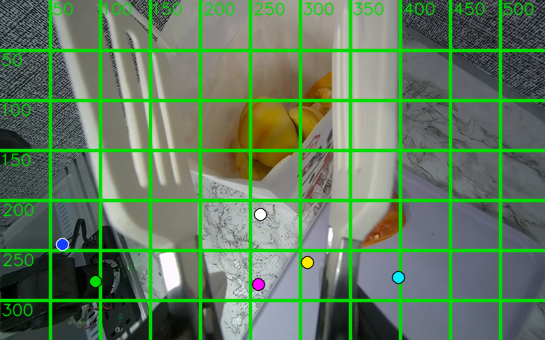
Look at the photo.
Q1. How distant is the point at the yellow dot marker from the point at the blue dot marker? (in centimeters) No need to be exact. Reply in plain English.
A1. Around 55 cm.

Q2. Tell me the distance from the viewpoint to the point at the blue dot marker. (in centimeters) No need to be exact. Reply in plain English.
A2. Roughly 44 cm.

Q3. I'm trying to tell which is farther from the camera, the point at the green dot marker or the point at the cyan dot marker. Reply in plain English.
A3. The point at the green dot marker is the more distant one.

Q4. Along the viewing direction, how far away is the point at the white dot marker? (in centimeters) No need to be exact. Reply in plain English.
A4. Around 37 cm.

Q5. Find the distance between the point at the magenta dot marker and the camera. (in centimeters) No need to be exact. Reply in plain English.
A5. It's 34 cm away.

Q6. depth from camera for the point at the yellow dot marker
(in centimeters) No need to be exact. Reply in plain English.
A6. I'd estimate 33 cm.

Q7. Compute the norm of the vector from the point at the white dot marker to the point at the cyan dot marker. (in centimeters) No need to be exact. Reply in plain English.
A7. Approximately 23 cm.

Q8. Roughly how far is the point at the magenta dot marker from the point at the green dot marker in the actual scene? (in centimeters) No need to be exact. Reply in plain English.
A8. Best guess: 29 cm.

